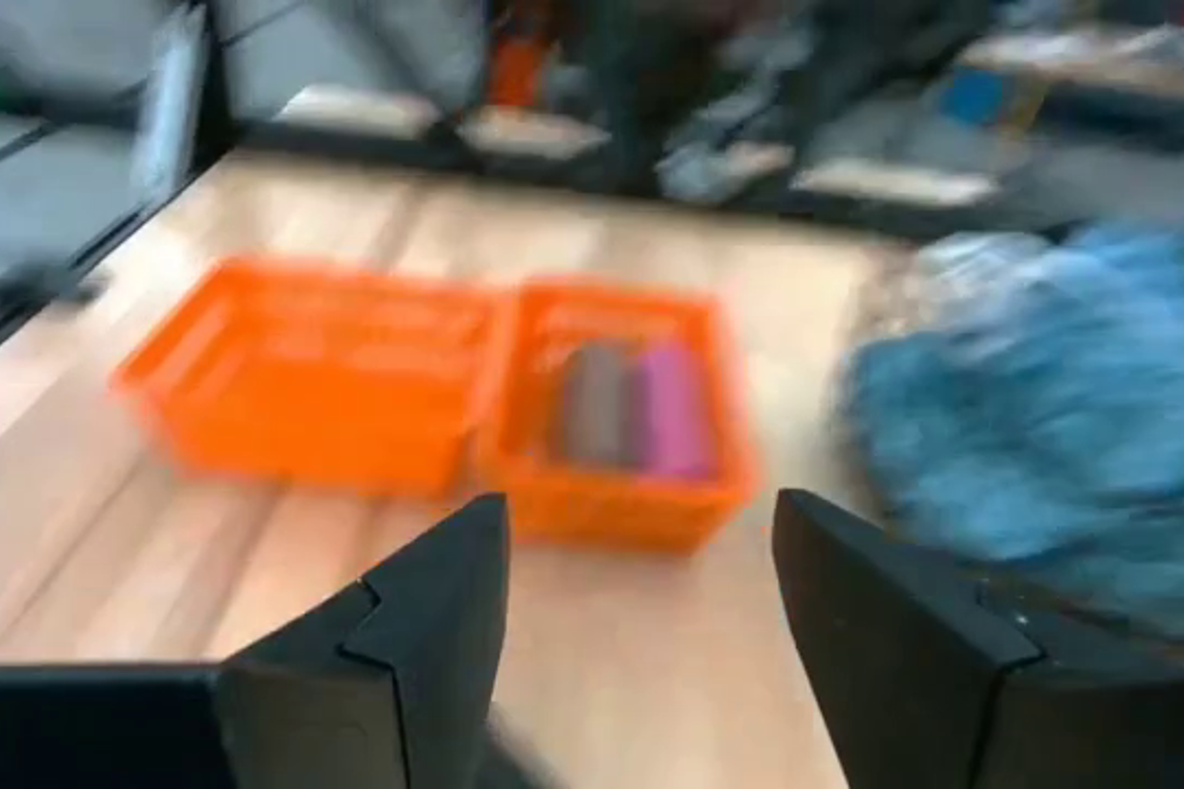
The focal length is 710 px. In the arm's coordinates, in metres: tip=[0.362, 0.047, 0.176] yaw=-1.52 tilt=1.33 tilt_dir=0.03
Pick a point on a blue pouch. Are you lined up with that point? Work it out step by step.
Blue pouch: at (1062, 417)
Going straight down, the gripper lands: below the image
Gap right in the image ≈ 0.239 m
Gap up in the image ≈ 0.197 m
Image right, in the arm's axes = (cos(yaw), sin(yaw)) = (cos(-1.52), sin(-1.52)) = (0.051, -0.999)
Image up, in the arm's axes = (-sin(yaw), cos(yaw)) = (0.999, 0.051)
Move = gap right * image right + gap up * image up = 0.239 * (0.051, -0.999) + 0.197 * (0.999, 0.051) = (0.209, -0.229) m
Goal = tip + move = (0.362, 0.047) + (0.209, -0.229) = (0.571, -0.182) m
Distance to move = sqrt(0.209^2 + (-0.229)^2) = 0.310 m
Lined up (within 0.02 m)? 0.310 >= 0.02, so no
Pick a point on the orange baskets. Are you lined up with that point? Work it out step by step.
Orange baskets: at (433, 395)
Going straight down, the gripper lands: below the image
Gap right in the image ≈ -0.075 m
Gap up in the image ≈ 0.246 m
Image right, in the arm's axes = (cos(yaw), sin(yaw)) = (cos(-1.52), sin(-1.52)) = (0.051, -0.999)
Image up, in the arm's axes = (-sin(yaw), cos(yaw)) = (0.999, 0.051)
Move = gap right * image right + gap up * image up = -0.075 * (0.051, -0.999) + 0.246 * (0.999, 0.051) = (0.242, 0.087) m
Goal = tip + move = (0.362, 0.047) + (0.242, 0.087) = (0.604, 0.134) m
Distance to move = sqrt(0.242^2 + 0.087^2) = 0.257 m
Lined up (within 0.02 m)? 0.257 >= 0.02, so no
